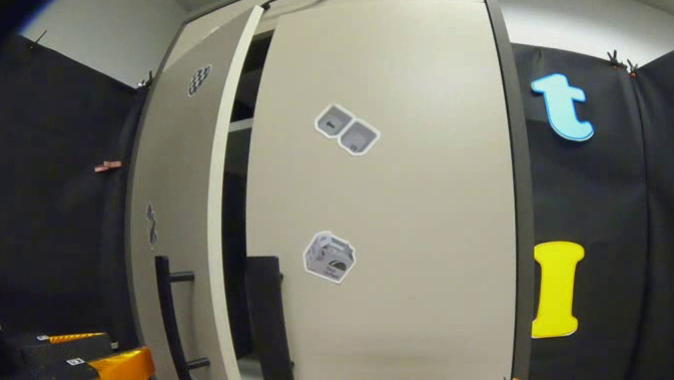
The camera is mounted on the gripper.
Judging by depth only, is point (x=332, y=135) nearer to the viewer than point (x=410, y=290)? True or false?
false
Point (x=628, y=345) — depth (mm)? Roughly is fine.
588 mm
Point (x=566, y=211): how much farther than point (x=338, y=106) (mm)? Roughly is fine.
464 mm
camera to point (x=424, y=371) distance pls
Measure in mm. Roughly is fine.
227 mm
Let me know the depth of point (x=650, y=106). Measure in mm. Roughly is fine.
688 mm
Quick check: how far is point (x=424, y=371) from point (x=338, y=106) (mm)? Roughly is fine.
282 mm
